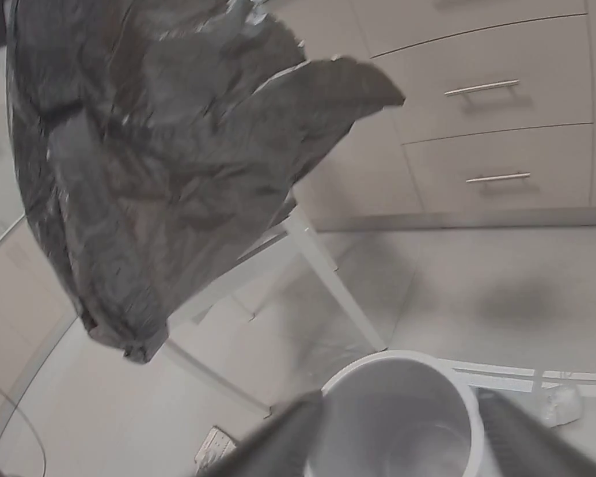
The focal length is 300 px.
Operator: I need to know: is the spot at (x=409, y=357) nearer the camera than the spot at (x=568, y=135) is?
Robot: Yes.
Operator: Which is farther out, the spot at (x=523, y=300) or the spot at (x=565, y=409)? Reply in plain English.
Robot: The spot at (x=523, y=300), by depth.
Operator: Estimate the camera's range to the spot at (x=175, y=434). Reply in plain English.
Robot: About 80.5 centimetres from the camera.
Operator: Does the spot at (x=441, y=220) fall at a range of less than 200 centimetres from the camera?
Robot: Yes.
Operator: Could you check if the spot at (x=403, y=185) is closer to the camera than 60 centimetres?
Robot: No.
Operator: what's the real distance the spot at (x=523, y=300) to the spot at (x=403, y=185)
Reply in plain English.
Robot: The distance is about 43.4 centimetres.
